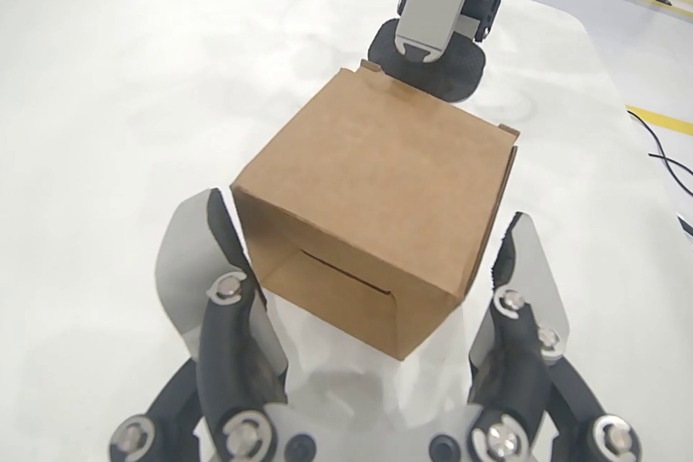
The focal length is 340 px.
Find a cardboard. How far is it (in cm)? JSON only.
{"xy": [368, 208], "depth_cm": 10.3}
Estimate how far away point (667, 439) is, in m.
0.156
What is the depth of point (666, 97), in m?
1.625
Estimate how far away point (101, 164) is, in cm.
18.8
